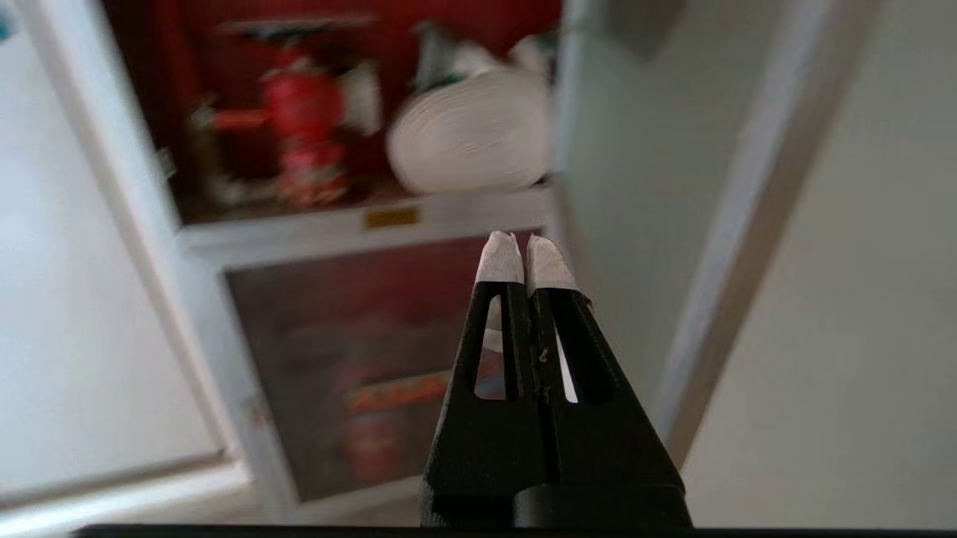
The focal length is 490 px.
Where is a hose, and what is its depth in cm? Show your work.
Location: (472, 138)
Endpoints: (388, 135), (549, 123)
Span in pixels = √((549 - 388)² + (135 - 123)²) = 161 px
Actual span ≈ 26.3 cm
Depth = focal length × actual span / span in pixels = 490 × 26.3 / 161 = 80.0 cm
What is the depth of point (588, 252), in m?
0.838
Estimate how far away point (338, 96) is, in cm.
72.3
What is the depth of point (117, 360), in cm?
104.0
